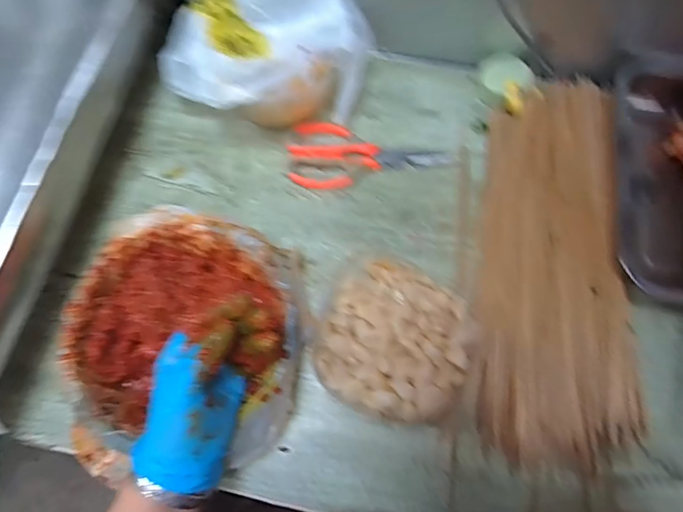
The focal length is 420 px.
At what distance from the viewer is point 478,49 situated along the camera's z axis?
1.726 ft

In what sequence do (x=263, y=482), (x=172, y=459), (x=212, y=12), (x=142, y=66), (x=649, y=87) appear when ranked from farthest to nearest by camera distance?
(x=649, y=87), (x=142, y=66), (x=212, y=12), (x=263, y=482), (x=172, y=459)

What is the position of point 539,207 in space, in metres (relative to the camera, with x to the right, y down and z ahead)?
(0.232, -0.057, 0.504)

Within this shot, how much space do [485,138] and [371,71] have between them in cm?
17.1

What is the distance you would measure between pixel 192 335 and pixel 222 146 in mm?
276

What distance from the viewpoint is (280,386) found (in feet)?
1.211

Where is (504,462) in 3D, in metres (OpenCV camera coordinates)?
(0.157, 0.199, 0.413)

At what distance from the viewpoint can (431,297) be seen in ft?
1.315

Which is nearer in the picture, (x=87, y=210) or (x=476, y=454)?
(x=476, y=454)

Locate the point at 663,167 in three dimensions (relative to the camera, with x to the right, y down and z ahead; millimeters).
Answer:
(401, -111, 540)

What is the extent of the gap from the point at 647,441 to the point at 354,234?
35.7 cm

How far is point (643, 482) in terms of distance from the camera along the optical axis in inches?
16.27

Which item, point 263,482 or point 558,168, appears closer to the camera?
point 263,482

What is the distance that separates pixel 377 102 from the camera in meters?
0.550

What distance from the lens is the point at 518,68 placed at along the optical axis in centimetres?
52.8

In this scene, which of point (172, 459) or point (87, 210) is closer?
point (172, 459)

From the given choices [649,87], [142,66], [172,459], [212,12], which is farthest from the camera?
[649,87]

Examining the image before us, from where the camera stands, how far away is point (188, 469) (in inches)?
11.94

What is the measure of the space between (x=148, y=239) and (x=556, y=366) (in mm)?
425

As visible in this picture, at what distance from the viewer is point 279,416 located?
1.253 ft

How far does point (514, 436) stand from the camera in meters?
0.420

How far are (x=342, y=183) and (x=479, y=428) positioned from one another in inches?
11.85

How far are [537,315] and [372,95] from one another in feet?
1.098
